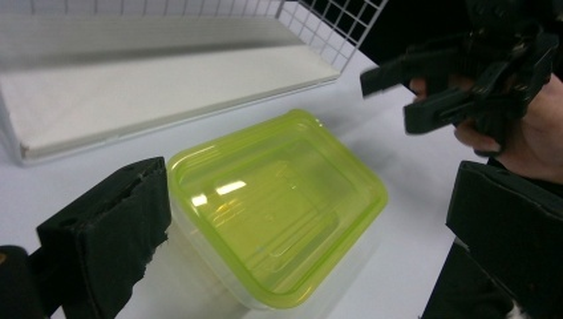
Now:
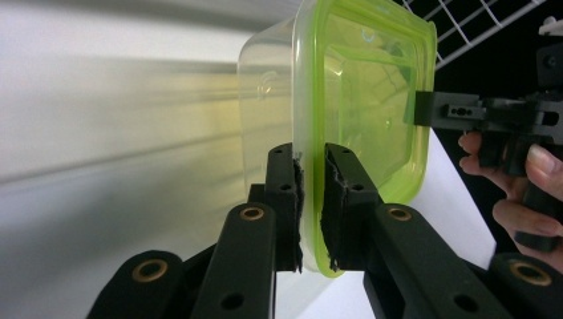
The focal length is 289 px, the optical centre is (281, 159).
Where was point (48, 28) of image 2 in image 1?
[127, 69]
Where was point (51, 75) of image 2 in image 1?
[134, 87]
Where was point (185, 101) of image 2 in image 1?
[199, 90]
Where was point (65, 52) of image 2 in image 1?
[136, 77]
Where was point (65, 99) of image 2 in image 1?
[142, 95]
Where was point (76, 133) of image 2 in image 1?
[151, 108]
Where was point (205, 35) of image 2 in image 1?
[202, 57]
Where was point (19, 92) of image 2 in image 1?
[124, 95]
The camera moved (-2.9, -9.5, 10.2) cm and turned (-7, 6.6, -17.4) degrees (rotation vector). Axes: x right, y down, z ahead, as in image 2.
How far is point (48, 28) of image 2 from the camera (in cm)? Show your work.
Match in image 1: (127, 69)
Lens distortion: small
With the camera's turn undone = (127, 69) rotated by (7, -6.6, 17.4) degrees = (116, -33)
Shift in x = 116 − 48 = 68 px
Pixels from centre = 116 − 281 = -165 px
Depth = (focal length × move right − pixels from centre × move ahead) / shift = (289 × (-2.9) − (-165) × 10.2) / 68 = (-838.1 − (-1683)) / 68 = 844.9 / 68 = 12.4 cm
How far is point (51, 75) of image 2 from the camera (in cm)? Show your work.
Match in image 1: (134, 87)
Lens distortion: small
With the camera's turn undone = (134, 87) rotated by (7, -6.6, 17.4) degrees = (119, -9)
Shift in y = -9 − 75 = -84 px
Pixels from centre = -9 − 159 = -168 px
Depth = (focal length × move down − pixels from centre × move ahead) / shift = (289 × (-9.5) − (-168) × 10.2) / (-84) = (-2745.5 − (-1713.6)) / (-84) = -1031.9 / (-84) = 12.3 cm
